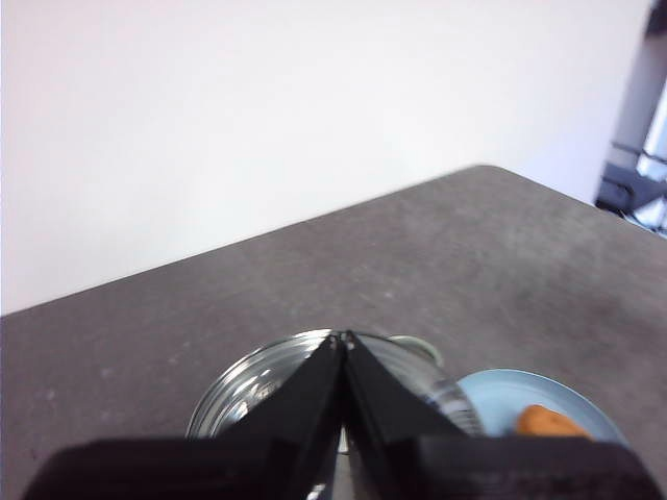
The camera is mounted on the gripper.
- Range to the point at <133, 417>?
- around 56.7 cm
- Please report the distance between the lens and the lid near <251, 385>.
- around 44.1 cm
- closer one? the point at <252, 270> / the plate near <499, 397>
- the plate near <499, 397>
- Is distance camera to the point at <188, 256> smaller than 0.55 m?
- no
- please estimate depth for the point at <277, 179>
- around 89.5 cm
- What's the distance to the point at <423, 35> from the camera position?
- around 94.3 cm
